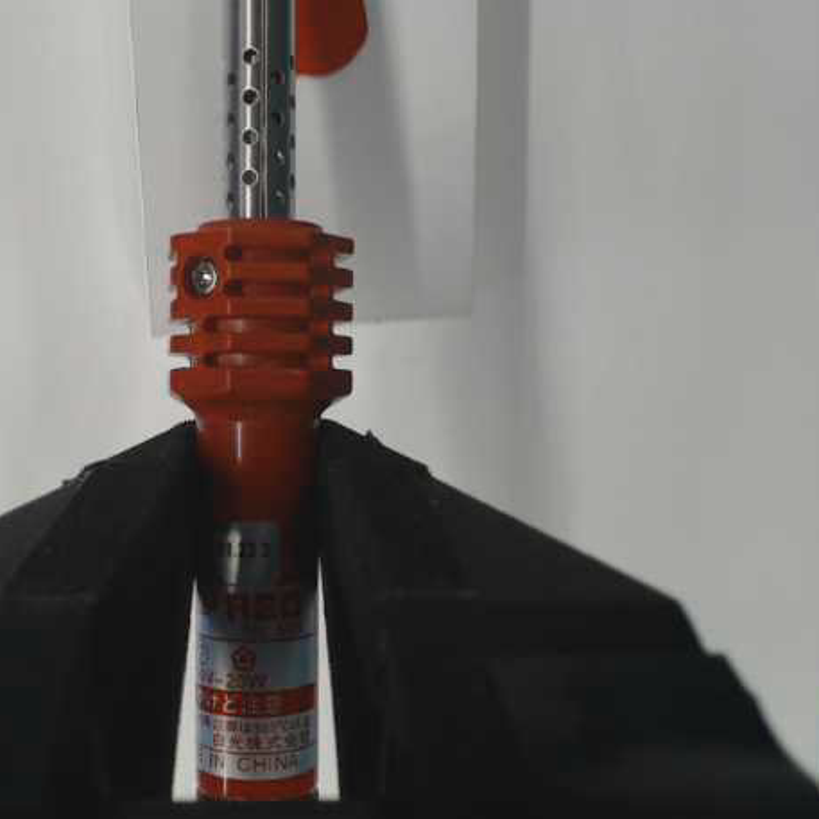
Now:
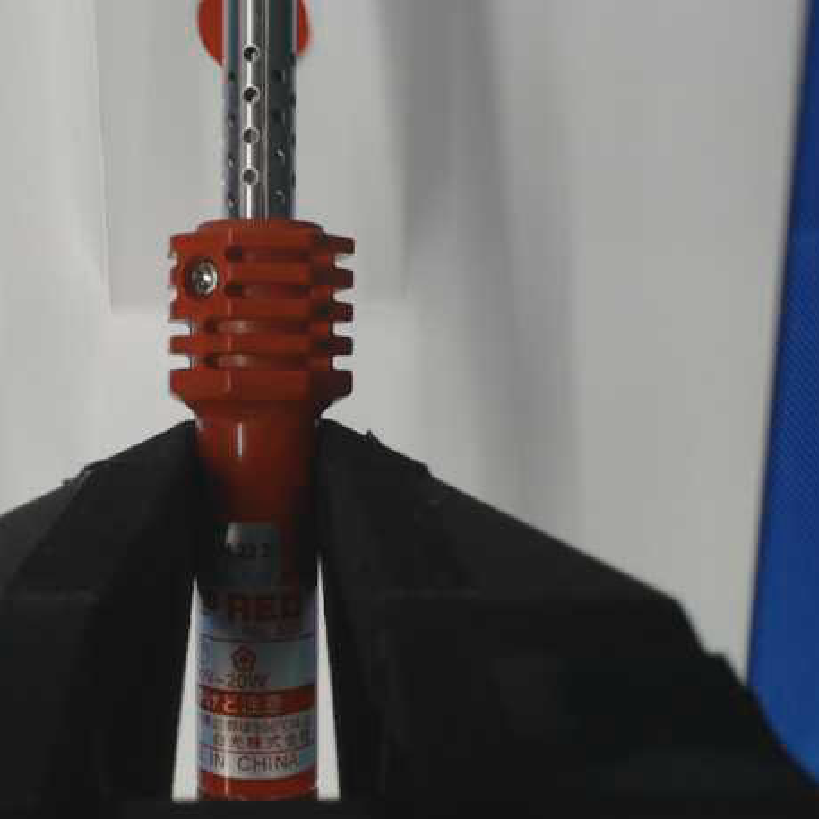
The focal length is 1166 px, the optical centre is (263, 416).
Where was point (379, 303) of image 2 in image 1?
[441, 321]
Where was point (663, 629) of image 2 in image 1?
on the gripper
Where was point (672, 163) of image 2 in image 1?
[765, 165]
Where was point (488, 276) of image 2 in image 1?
[560, 291]
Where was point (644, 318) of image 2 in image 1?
[730, 332]
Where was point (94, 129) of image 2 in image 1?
[132, 140]
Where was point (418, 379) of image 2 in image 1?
[483, 401]
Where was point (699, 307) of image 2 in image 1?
[791, 320]
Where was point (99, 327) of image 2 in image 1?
[140, 350]
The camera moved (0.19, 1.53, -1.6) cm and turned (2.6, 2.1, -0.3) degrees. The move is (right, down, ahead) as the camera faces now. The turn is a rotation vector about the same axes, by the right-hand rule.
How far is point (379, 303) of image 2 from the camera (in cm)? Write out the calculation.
Same point in image 1: (441, 321)
Lens distortion: small
Corrected for the turn = (441, 321) rotated by (-2.6, -2.1, 0.3) degrees = (397, 375)
Parallax in y = 375 - 303 = 72 px
Pixels from centre = 375 - 416 = -41 px
Depth = (focal length * move down - pixels from centre * move ahead) / parallax = (1166 * 1.53 - (-41) * (-1.6)) / 72 = (1783.98 - 65.6) / 72 = 1718.38 / 72 = 23.9 cm
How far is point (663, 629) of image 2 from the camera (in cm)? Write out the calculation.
Same point in image 1: it moves with the camera, so can't triangulate
Depth by eye: about 7.9 cm
